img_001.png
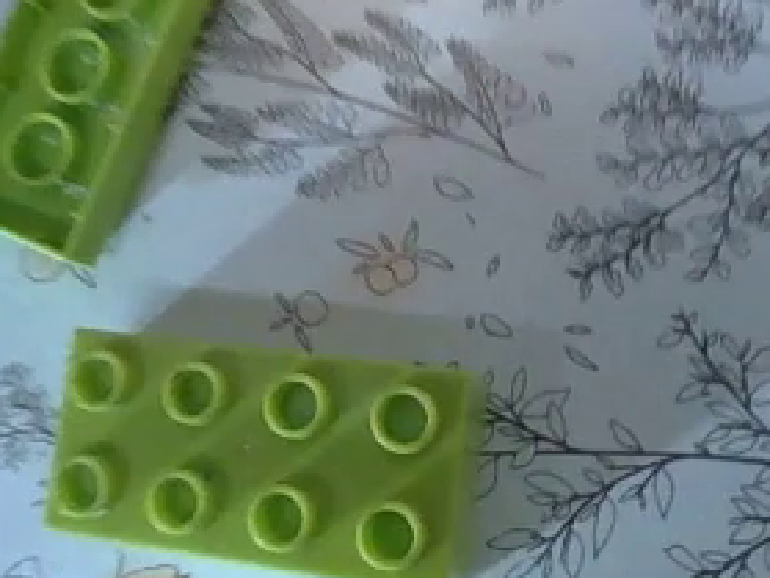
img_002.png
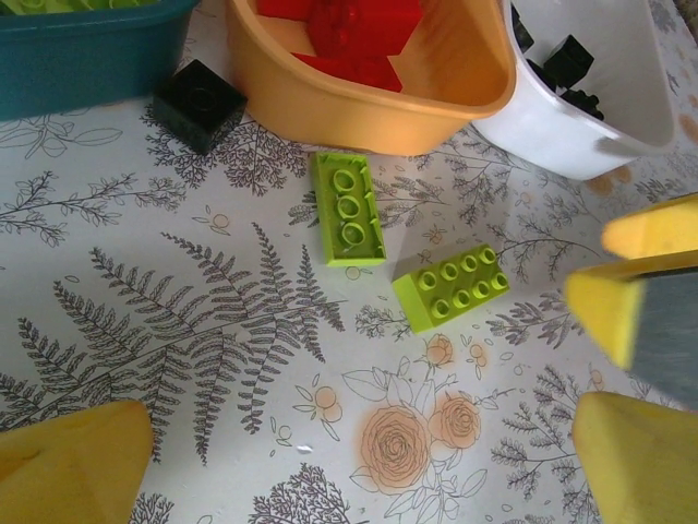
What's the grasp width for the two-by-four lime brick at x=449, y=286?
Roughly 3.1cm.
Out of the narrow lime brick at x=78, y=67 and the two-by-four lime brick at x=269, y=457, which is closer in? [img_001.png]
The two-by-four lime brick is nearer the lens.
